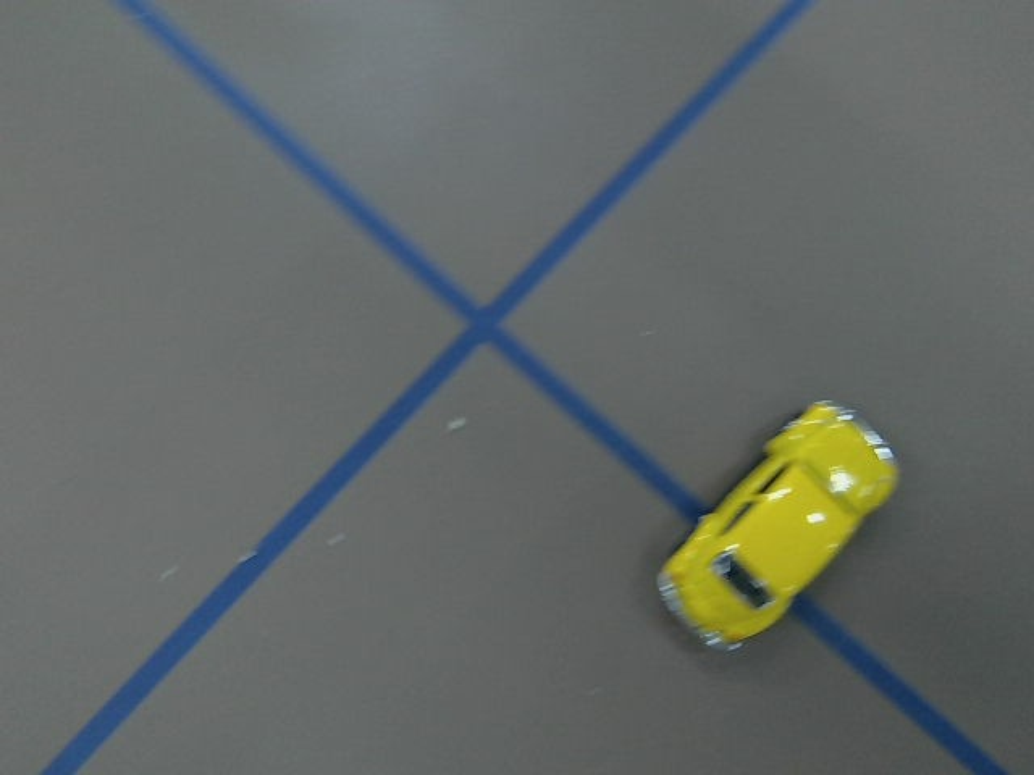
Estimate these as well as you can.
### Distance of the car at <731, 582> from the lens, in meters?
Roughly 0.293 m from the viewpoint.

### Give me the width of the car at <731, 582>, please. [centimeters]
I'd say 4.8 cm.

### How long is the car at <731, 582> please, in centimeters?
11.5 cm.

